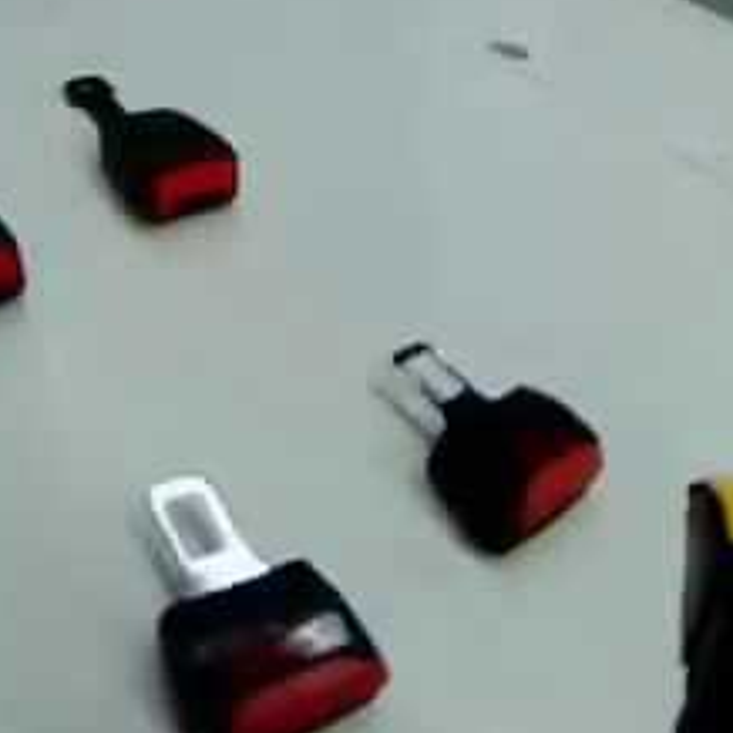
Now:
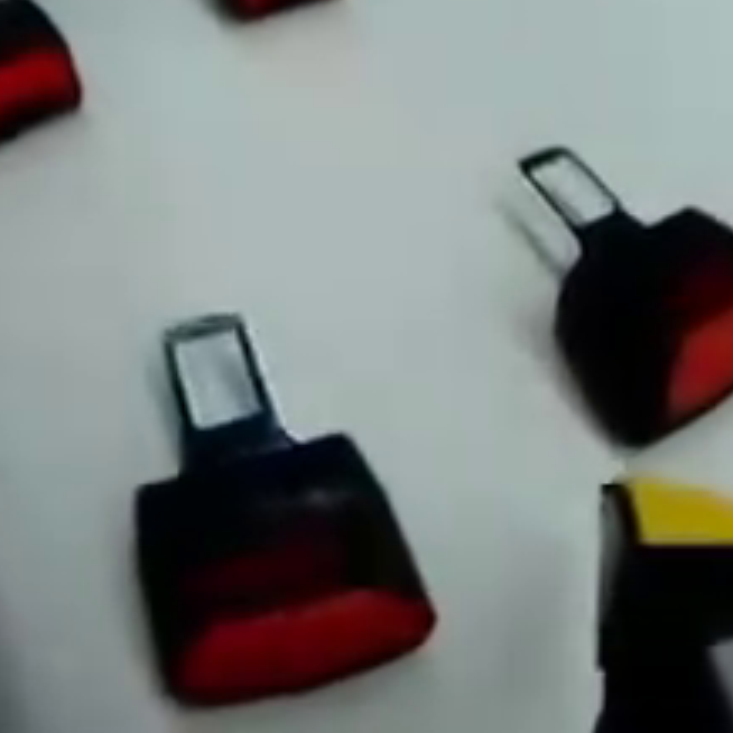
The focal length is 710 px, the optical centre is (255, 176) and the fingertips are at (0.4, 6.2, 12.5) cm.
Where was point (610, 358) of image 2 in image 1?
[472, 496]
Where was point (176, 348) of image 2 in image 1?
[156, 505]
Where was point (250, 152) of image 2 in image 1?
[176, 345]
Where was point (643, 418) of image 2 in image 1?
[502, 535]
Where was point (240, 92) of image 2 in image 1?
[155, 291]
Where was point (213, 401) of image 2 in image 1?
[195, 544]
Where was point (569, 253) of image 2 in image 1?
[436, 424]
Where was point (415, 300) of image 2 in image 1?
[322, 463]
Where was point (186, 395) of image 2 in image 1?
[171, 541]
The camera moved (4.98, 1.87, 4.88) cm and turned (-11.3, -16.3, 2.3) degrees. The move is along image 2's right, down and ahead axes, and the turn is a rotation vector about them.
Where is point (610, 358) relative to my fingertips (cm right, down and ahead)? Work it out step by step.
Same point in image 1: (472, 496)
Lens distortion: large, but it mostly cancels out here
Corrected for the turn = (472, 496) rotated by (11.3, 16.3, -2.3) degrees = (707, 357)
Disparity in x = 707 - 610 = 97 px
Pixels from centre = 707 - 255 = 452 px
Depth = (focal length · move right - pixels from centre · move ahead) / disparity = (710 · 4.98 - 452 · 4.88) / 97 = (3535.8 - 2205.76) / 97 = 1330.04 / 97 = 13.7 cm
Right of the camera ≈ 7.7 cm
Down from the camera ≈ 3.9 cm
Offset = (right, down, depth) - fingertips = (7.7, 3.9, 13.7) - (0.4, 6.2, 12.5) = (7.3, -2.3, 1.2) cm
Between the fingers? no
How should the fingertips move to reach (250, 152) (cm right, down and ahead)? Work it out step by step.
Same point in image 1: (176, 345)
Lens distortion: small
Corrected for the turn = (176, 345) rotated by (11.3, 16.3, -2.3) degrees = (384, 201)
Disparity in x = 384 - 250 = 134 px
Pixels from centre = 384 - 255 = 129 px
Depth = (focal length · move right - pixels from centre · move ahead) / disparity = (710 · 4.98 - 129 · 4.88) / 134 = (3535.8 - 629.52) / 134 = 2906.28 / 134 = 21.7 cm
Right of the camera = (x - centre x) · depth / focal length = (250 - 255) · 21.7 / 710 = -0.2 cm
Down from the camera = (y - centre y) · depth / focal length = (152 - 176) · 21.7 / 710 = -0.7 cm
Offset = (right, down, depth) - fingertips = (-0.2, -0.7, 21.7) - (0.4, 6.2, 12.5) = (-0.6, -6.9, 9.2) cm
Between the fingers? no
